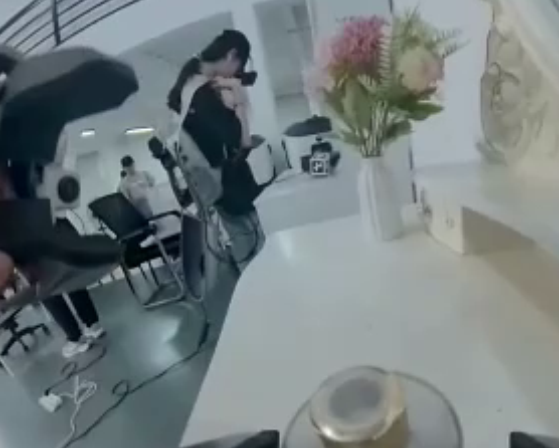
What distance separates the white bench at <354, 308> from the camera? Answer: 28.8 cm.
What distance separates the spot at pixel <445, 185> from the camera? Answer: 31.5 cm.
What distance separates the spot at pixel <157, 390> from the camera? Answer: 156.4 cm.
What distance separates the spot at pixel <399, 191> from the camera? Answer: 41.7 cm.
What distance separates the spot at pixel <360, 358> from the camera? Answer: 21.8 cm.
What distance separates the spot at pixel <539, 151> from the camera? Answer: 26.4 cm.
